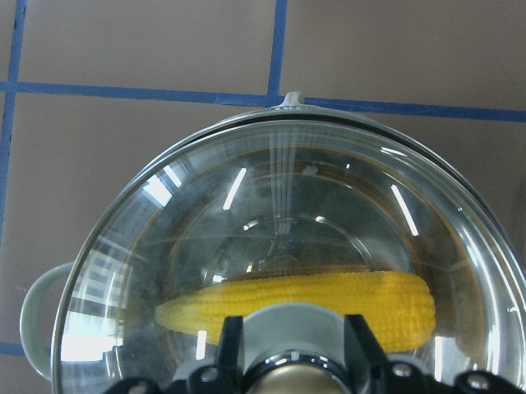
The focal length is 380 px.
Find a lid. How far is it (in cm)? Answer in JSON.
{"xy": [291, 201], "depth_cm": 27.5}
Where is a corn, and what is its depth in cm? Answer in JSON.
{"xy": [395, 303], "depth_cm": 23.0}
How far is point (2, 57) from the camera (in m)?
0.351
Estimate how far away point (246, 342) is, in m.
0.147
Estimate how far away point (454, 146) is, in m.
0.323
